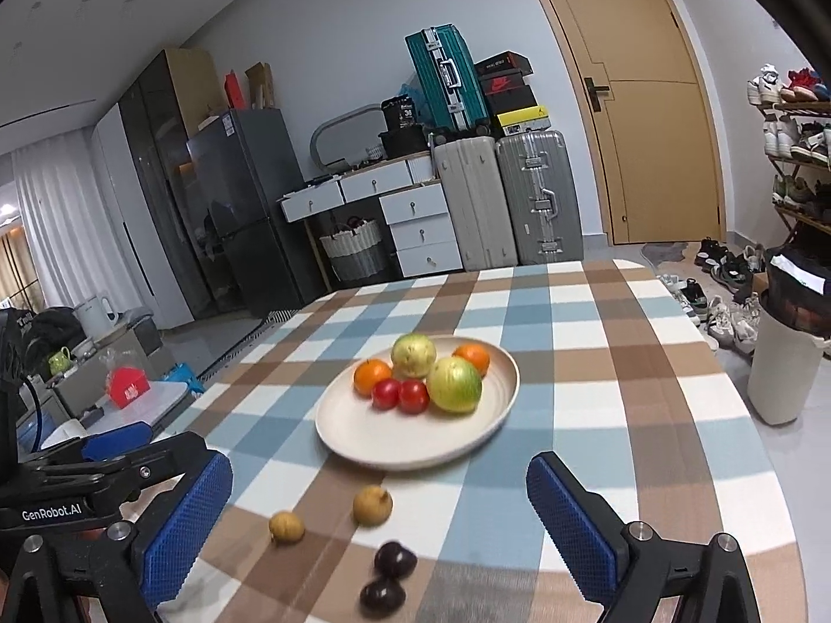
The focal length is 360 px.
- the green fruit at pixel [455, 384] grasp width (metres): 0.050
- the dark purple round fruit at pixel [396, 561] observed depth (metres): 0.192
